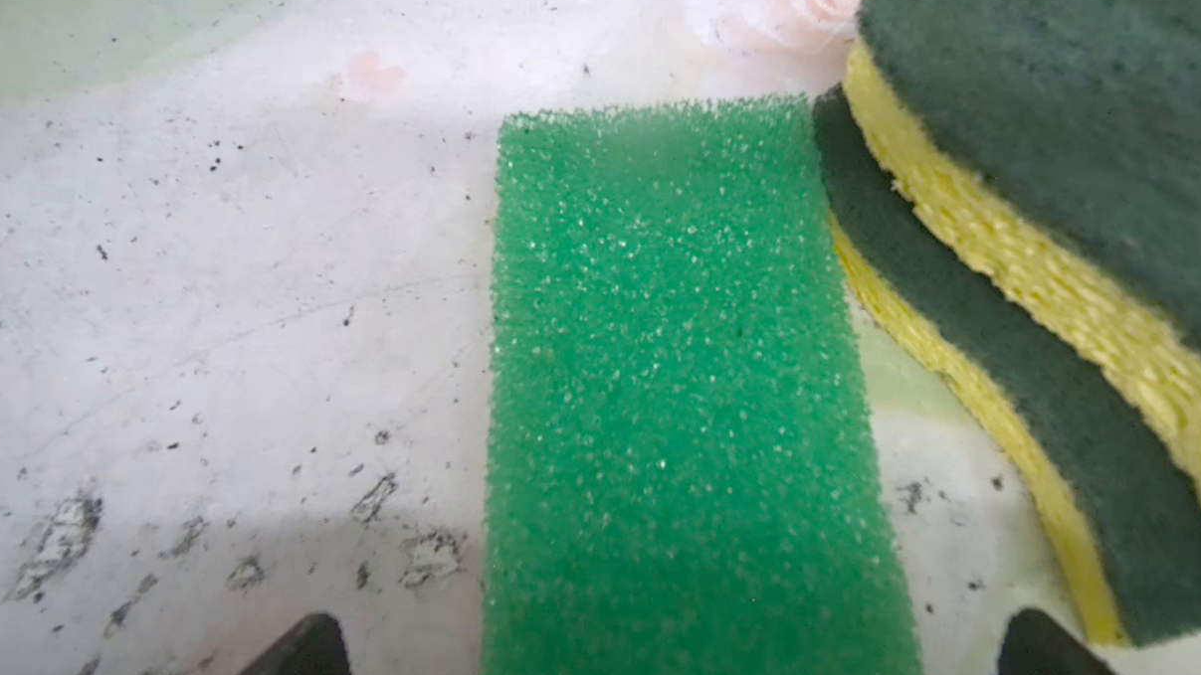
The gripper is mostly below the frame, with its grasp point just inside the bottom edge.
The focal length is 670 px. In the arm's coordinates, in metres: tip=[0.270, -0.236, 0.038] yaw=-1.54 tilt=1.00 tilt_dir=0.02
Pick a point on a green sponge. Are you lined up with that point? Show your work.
Green sponge: at (697, 611)
Going straight down, the gripper lands at: (669, 663)
Offset right in the image: about 0.004 m
Offset up in the image: about 0.007 m
Image right, in the arm's axes = (cos(yaw), sin(yaw)) = (cos(-1.54), sin(-1.54)) = (0.031, -1.000)
Image up, in the arm's axes = (-sin(yaw), cos(yaw)) = (1.000, 0.031)
Move = offset right * image right + offset up * image up = 0.004 * (0.031, -1.000) + 0.007 * (1.000, 0.031) = (0.007, -0.004) m
Goal = tip + move = (0.270, -0.236) + (0.007, -0.004) = (0.277, -0.240) m
Distance to move = sqrt(0.007^2 + (-0.004)^2) = 0.008 m
Lined up (within 0.02 m)? 0.008 < 0.02, so yes
